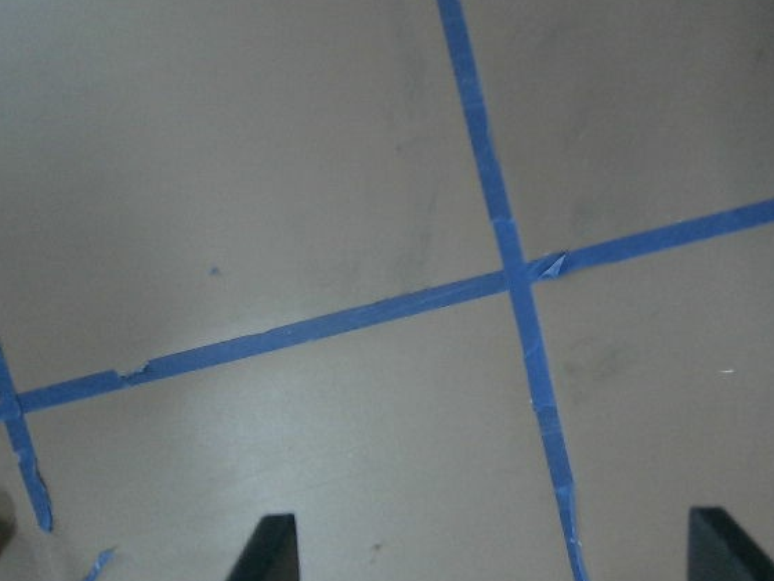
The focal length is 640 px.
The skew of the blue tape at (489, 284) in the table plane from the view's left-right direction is 15°.
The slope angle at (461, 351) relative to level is 0°.
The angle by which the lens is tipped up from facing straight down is 8°.
